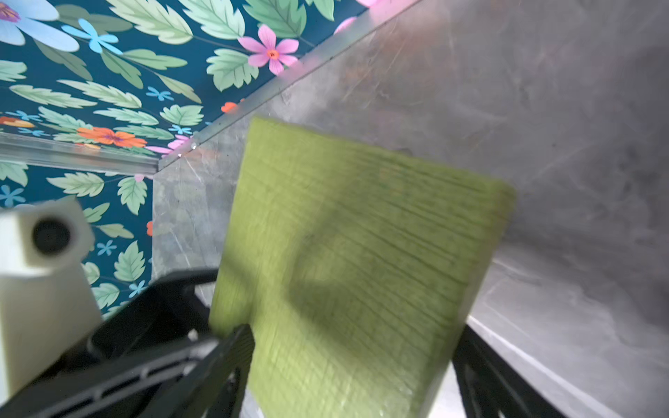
the surface at (274, 175) distance to camera = 11.7 centimeters
the surface at (345, 317) distance from viewpoint = 8.8 centimeters
range the surface at (421, 341) to the surface at (274, 175) = 9.1 centimeters
the surface at (345, 317) / the surface at (132, 206) distance = 65.4 centimeters
